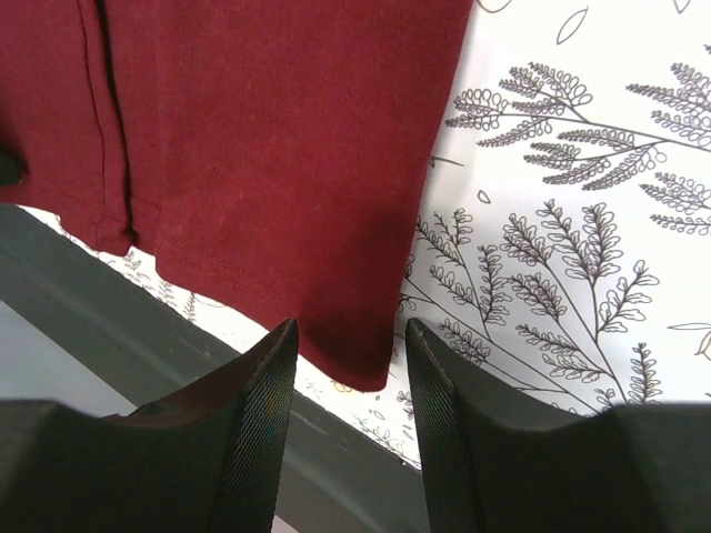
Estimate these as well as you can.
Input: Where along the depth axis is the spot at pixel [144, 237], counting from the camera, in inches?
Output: roughly 8.1 in
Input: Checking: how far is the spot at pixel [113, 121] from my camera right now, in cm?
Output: roughly 17.8 cm
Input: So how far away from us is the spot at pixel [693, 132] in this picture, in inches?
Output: roughly 3.5 in
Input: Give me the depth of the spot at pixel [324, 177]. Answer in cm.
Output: roughly 13.9 cm
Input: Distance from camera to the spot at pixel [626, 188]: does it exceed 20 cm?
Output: no
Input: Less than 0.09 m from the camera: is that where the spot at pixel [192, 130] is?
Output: no
